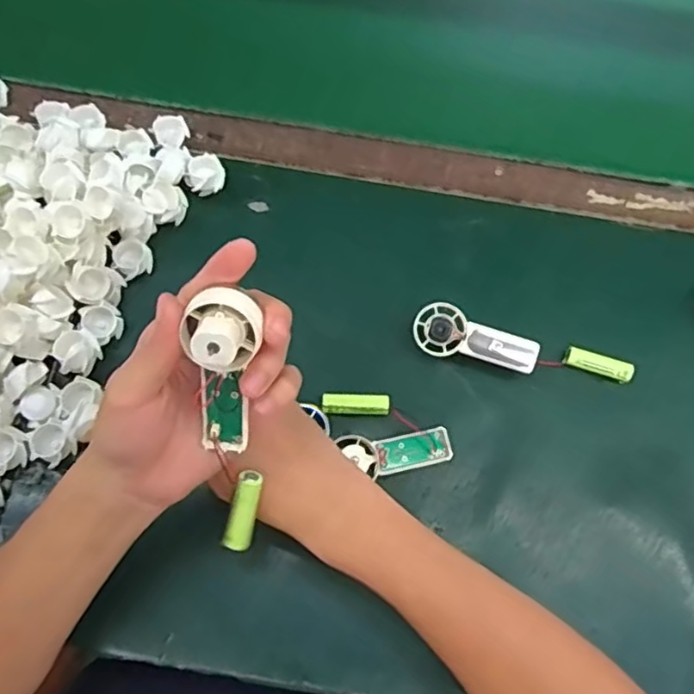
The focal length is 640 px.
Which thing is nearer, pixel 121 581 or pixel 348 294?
pixel 121 581

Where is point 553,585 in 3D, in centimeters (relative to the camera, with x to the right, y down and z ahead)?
(14.3, 16.5, 44.4)

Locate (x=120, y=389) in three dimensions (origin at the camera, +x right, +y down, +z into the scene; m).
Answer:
(-0.113, 0.021, 0.319)

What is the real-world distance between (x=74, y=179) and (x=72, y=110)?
11.3 cm

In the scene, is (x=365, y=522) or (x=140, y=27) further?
(x=140, y=27)

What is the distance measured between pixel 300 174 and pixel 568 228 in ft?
0.783

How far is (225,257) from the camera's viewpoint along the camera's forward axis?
31.0 cm

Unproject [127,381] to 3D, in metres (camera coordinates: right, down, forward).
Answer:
(-0.109, 0.017, 0.318)

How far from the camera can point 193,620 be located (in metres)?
0.426

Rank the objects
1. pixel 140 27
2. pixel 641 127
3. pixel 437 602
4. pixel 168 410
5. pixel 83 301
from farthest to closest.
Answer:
pixel 140 27
pixel 641 127
pixel 83 301
pixel 437 602
pixel 168 410

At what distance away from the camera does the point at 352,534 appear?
15.21 inches

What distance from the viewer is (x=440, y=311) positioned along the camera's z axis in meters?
0.491

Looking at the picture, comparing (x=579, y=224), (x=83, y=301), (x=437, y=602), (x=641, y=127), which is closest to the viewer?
(x=437, y=602)

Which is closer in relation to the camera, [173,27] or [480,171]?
[480,171]

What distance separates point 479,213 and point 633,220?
13.7cm

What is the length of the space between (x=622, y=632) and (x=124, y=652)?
1.085 ft

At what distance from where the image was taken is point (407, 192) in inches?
21.86

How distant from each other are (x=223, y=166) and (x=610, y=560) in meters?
0.429

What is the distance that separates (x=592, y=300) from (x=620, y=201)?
0.105m

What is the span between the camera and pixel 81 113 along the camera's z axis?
22.24 inches

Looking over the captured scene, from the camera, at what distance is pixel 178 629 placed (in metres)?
0.424

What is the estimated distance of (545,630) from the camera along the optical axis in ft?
1.231

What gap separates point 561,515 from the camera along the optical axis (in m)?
0.455
